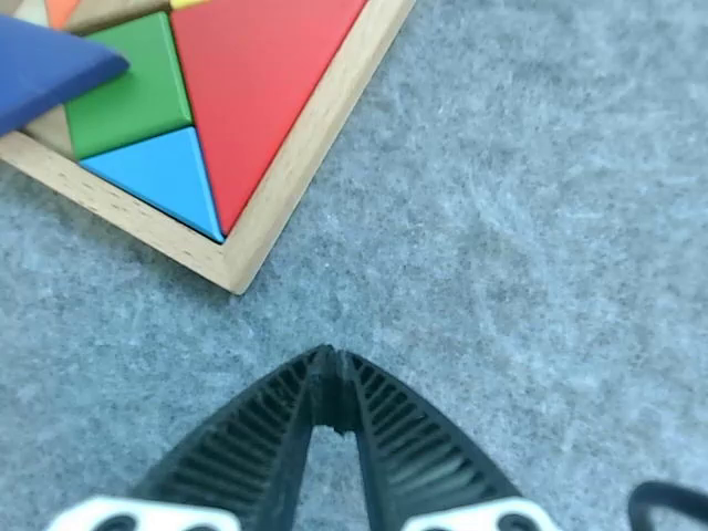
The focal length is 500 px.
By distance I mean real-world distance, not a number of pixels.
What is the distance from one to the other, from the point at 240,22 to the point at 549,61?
0.09m

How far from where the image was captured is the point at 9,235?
147mm

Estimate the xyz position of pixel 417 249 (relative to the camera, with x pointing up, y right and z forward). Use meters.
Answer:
(0.005, 0.014, 0.139)

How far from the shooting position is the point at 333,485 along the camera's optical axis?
5.16 inches

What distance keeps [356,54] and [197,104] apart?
1.82 inches

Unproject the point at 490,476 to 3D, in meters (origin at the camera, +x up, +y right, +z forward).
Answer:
(-0.035, 0.021, 0.084)

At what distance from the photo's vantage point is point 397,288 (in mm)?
138

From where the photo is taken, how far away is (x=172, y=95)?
139mm

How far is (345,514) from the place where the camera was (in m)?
0.13

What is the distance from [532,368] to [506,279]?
2.5 centimetres

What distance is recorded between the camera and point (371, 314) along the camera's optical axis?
137 mm

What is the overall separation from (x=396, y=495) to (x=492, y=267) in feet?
0.24

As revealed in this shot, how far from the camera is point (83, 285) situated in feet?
0.47

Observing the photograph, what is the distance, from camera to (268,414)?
0.322ft

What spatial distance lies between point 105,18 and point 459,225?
11.8 centimetres

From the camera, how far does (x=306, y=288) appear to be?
0.14m

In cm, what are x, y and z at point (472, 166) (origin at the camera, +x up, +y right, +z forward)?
(2.8, 3.0, 14.1)

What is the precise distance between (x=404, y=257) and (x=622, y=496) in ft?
0.27
